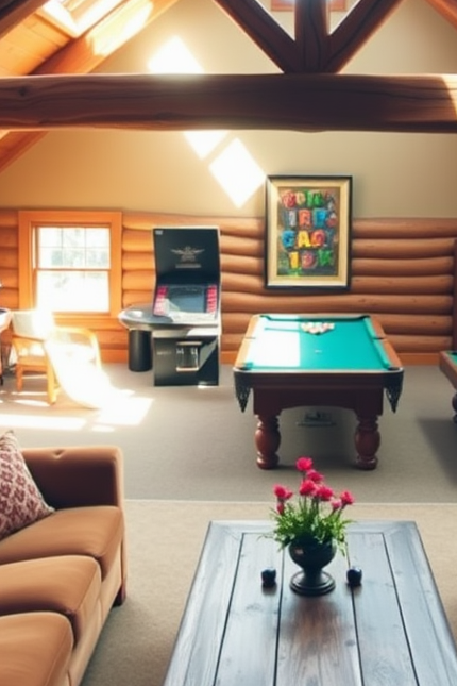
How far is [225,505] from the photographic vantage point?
5.42 m

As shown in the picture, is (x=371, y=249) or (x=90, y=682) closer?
(x=90, y=682)

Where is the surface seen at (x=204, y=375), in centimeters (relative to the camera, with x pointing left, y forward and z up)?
(21, 836, -29)

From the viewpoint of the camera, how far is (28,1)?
191 inches

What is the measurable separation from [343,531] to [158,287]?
18.4 feet

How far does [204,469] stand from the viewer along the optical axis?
608 cm

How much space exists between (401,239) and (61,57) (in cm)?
392

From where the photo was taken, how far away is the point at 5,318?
8.13 m

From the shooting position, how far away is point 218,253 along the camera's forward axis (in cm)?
876

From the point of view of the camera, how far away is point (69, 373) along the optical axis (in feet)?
25.5

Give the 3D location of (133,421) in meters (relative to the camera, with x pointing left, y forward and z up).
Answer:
(0.77, 7.25, -0.62)

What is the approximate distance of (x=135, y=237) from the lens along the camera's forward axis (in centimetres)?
915

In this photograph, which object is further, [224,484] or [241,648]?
[224,484]

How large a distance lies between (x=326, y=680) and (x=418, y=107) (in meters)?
3.15

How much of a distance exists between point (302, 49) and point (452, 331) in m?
4.81

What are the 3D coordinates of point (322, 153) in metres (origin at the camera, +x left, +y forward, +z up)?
(-1.00, 8.86, 2.01)

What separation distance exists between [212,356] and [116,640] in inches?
176

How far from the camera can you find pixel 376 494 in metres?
5.51

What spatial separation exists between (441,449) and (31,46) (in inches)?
170

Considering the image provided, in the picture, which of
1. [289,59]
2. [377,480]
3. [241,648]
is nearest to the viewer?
[241,648]

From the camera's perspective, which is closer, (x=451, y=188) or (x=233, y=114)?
(x=233, y=114)

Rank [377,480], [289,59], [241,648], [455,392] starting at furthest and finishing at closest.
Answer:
[455,392] > [377,480] > [289,59] > [241,648]

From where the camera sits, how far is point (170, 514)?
5.32 metres
